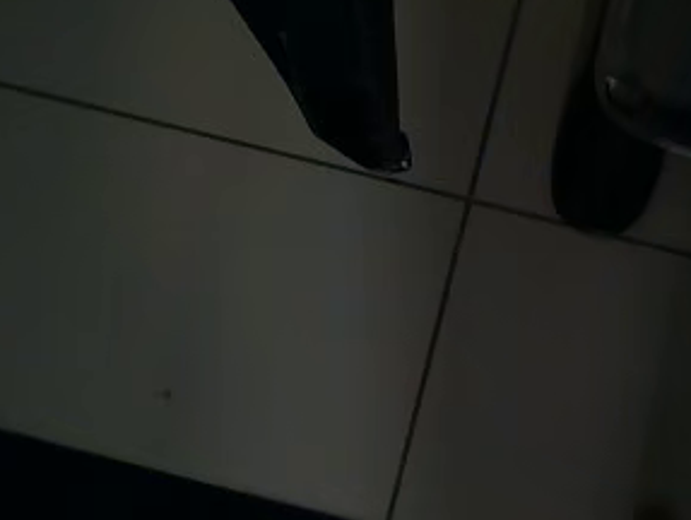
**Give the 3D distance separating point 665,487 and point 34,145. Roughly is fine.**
around 21 in

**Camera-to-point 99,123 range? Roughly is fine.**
around 30 in

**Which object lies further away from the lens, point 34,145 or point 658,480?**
point 34,145

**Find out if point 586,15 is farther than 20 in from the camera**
yep

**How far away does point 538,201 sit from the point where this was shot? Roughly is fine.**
around 26 in

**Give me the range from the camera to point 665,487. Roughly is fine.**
around 26 in

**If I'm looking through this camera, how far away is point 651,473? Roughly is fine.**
around 26 in

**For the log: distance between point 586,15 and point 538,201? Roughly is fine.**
around 5 in

